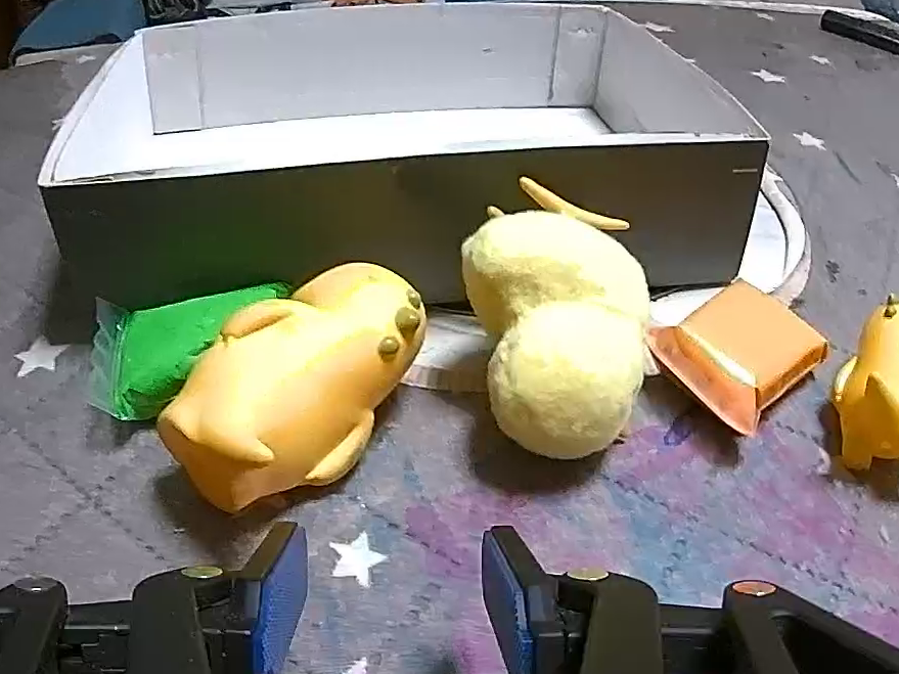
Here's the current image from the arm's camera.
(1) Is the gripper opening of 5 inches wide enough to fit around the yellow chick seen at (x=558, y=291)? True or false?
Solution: True
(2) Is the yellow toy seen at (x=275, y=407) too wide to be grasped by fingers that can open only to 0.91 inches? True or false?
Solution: True
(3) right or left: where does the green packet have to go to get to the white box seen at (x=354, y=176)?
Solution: Right
